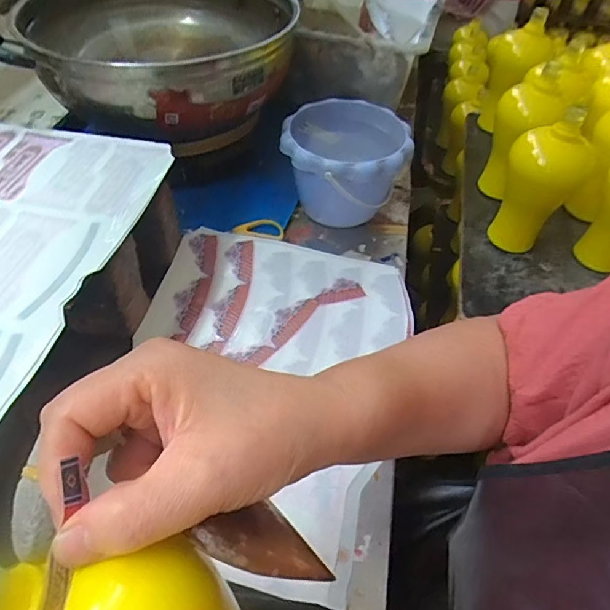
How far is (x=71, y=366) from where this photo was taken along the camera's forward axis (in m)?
0.500

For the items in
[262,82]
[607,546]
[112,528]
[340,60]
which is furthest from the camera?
[340,60]

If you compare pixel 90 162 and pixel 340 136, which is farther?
pixel 340 136

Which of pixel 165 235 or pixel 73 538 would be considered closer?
pixel 73 538

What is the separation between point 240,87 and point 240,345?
0.931 ft

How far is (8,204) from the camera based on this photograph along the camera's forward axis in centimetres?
43.5

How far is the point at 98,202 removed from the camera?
1.431ft

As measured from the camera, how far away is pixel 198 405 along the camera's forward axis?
0.609 ft

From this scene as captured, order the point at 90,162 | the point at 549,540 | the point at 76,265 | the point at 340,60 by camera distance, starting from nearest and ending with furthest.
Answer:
the point at 549,540 → the point at 76,265 → the point at 90,162 → the point at 340,60

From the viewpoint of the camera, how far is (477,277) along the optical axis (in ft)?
2.262

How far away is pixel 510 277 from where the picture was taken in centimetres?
69.6

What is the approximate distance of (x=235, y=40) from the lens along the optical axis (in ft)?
2.267

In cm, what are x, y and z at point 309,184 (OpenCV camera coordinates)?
(0.6, -14.6, 57.9)

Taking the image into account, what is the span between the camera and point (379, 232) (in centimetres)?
63.5

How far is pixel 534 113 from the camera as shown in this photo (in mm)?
721

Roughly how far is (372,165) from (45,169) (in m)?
0.334

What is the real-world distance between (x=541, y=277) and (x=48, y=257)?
0.637 meters

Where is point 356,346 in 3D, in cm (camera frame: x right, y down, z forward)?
(5.5, 4.4, 51.2)

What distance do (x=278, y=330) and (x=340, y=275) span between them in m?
0.109

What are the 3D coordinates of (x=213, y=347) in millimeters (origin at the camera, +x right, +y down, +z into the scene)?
(-96, 45, 501)

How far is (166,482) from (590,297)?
0.826 feet

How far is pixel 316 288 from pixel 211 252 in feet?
0.448

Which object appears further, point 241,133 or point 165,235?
point 241,133
